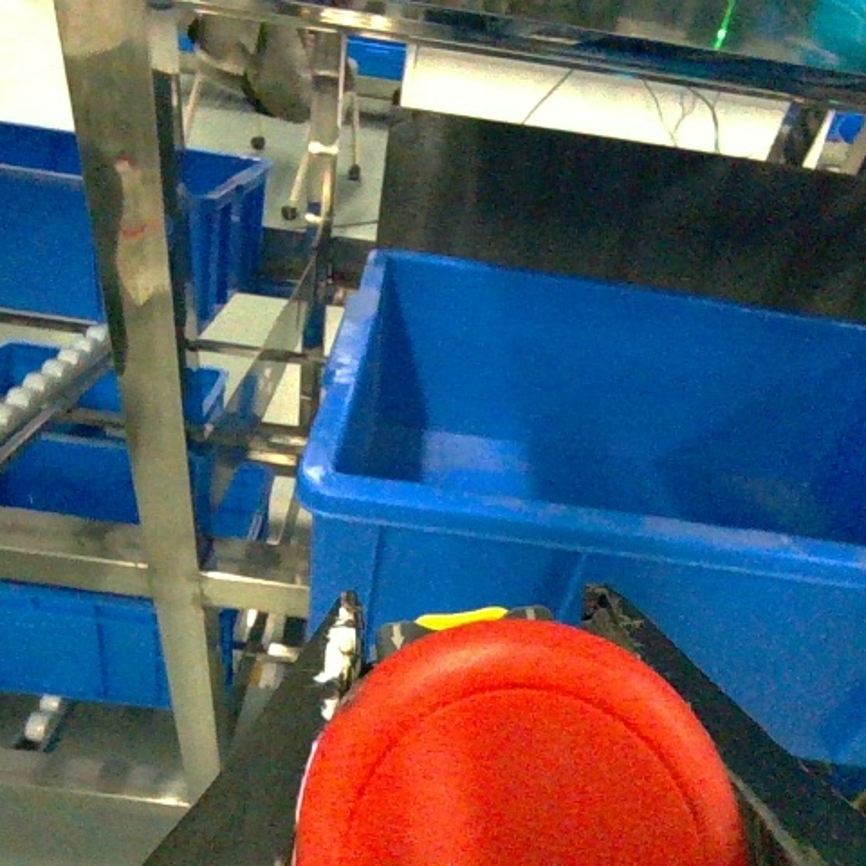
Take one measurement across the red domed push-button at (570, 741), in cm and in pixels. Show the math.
Actual size ≈ 3.4 cm
Edge pixels: (316, 741), (711, 741)
Apparent size = 711 − 316 = 395 px
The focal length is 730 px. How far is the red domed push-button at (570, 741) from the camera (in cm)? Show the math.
Depth = focal length × actual size / apparent size = 730 × 3.4 / 395 = 6.3 cm
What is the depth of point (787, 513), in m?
0.67
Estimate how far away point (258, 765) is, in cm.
6.2
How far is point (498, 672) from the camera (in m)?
0.07
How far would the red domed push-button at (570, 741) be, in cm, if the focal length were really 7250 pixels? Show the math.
Depth = focal length × actual size / apparent size = 7250 × 3.4 / 395 = 62.4 cm
